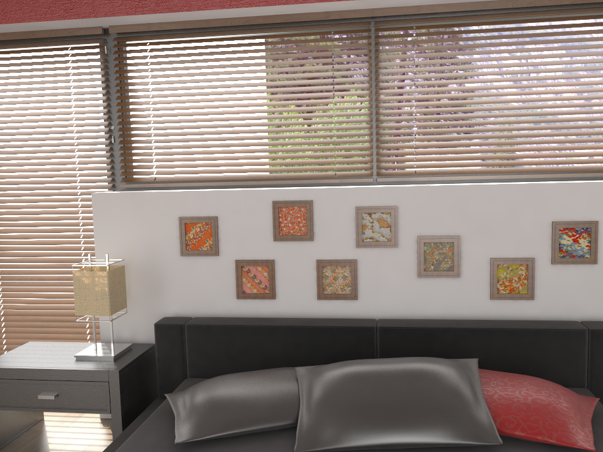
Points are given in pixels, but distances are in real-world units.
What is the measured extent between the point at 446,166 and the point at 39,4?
7.50 ft

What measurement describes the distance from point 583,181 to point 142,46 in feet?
7.90

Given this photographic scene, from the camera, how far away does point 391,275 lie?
2742 millimetres

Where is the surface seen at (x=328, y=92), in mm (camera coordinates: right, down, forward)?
(142, -704, 2993)

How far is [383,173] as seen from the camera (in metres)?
2.97

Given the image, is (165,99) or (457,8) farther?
(165,99)

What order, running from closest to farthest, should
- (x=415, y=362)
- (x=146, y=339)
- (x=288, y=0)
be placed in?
1. (x=415, y=362)
2. (x=288, y=0)
3. (x=146, y=339)

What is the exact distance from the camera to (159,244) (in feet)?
9.54

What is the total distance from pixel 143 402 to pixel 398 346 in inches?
49.8

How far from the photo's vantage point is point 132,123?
10.3 feet

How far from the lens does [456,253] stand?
2675mm

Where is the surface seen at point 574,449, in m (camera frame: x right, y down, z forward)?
(0.94, 0.76, 1.92)

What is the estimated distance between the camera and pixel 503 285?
2.66 m

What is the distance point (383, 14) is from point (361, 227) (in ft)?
3.61

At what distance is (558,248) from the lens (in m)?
2.60

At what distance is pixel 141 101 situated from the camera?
3.15 m

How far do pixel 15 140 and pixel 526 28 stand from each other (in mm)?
2841

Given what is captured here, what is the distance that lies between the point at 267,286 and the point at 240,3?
4.64 ft

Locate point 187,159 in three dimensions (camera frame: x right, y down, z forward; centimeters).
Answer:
(-62, -36, 313)

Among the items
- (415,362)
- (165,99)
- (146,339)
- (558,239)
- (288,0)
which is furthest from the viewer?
(165,99)

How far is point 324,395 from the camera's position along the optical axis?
2.07m

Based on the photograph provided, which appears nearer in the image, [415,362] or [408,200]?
[415,362]

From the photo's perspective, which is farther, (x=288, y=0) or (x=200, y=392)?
(x=288, y=0)
